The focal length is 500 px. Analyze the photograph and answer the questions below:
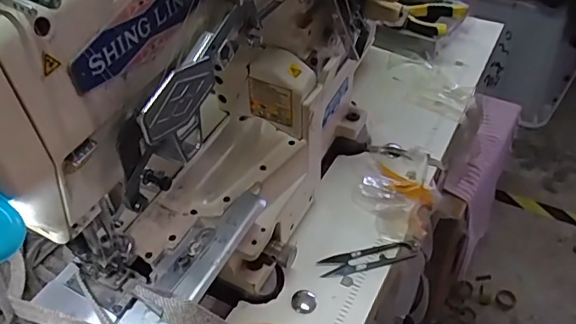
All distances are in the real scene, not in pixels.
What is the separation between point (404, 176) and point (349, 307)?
177 mm

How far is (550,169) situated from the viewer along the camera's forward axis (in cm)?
157.2

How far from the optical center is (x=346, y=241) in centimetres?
51.9

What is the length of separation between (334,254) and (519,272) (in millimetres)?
999

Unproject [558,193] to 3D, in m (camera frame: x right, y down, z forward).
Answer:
(0.794, 0.093, 1.510)

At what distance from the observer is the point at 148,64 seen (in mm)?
270

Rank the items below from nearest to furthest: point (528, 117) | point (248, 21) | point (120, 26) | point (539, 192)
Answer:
point (120, 26), point (248, 21), point (539, 192), point (528, 117)

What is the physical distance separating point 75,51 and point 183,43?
8.0cm

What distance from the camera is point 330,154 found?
619 millimetres

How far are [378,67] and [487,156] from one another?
457 mm

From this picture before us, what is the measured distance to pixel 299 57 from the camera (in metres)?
0.44

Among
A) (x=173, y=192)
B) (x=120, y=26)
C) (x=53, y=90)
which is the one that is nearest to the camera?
(x=53, y=90)

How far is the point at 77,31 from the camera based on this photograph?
0.22 meters

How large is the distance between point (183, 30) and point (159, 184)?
0.10 m

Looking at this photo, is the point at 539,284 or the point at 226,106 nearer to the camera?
the point at 226,106

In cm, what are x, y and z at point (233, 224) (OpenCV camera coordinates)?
(-4.2, 4.8, 39.1)

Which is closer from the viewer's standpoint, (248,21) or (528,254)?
(248,21)

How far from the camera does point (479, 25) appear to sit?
2.560 feet

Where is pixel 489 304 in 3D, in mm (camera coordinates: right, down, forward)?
(495, 349, 1259)

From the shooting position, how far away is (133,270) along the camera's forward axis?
0.36 meters

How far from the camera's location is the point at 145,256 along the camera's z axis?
374 millimetres

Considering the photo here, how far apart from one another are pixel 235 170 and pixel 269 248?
88mm

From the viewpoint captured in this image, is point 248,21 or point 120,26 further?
point 248,21
